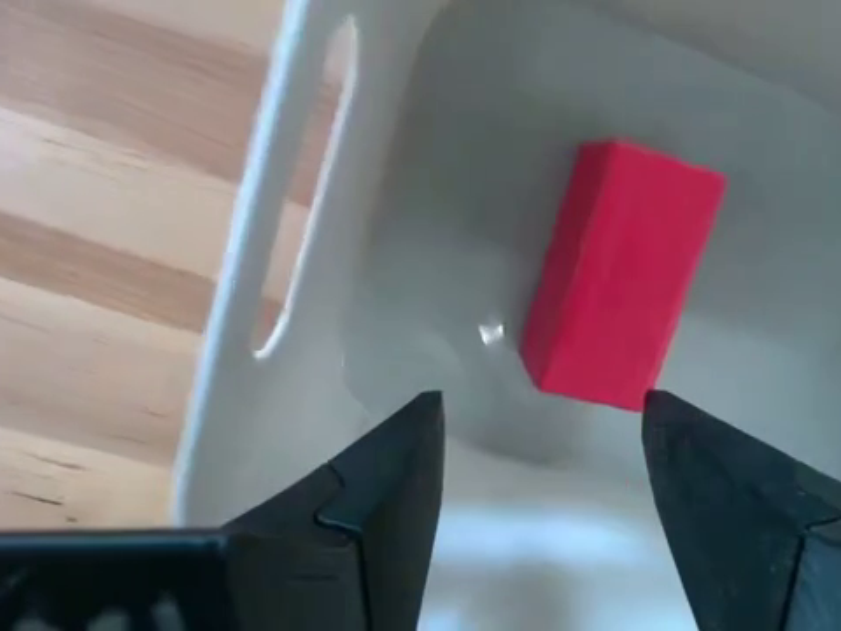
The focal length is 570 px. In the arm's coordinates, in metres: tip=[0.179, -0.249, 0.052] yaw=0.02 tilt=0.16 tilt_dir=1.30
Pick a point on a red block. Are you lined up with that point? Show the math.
Red block: at (635, 219)
Where the gripper would land: (528, 354)
Error right in the image ≈ 0.024 m
Error up in the image ≈ 0.036 m
Image right, in the arm's axes = (cos(yaw), sin(yaw)) = (cos(0.02), sin(0.02)) = (1.000, 0.020)
Image up, in the arm's axes = (-sin(yaw), cos(yaw)) = (-0.020, 1.000)
Move = error right × image right + error up × image up = 0.024 × (1.000, 0.020) + 0.036 × (-0.020, 1.000) = (0.023, 0.036) m
Goal = tip + move = (0.179, -0.249) + (0.023, 0.036) = (0.202, -0.213) m
Length of the move = √(0.023² + 0.036²) = 0.043 m
Lined up (within 0.02 m)? 0.043 ≥ 0.02, so no
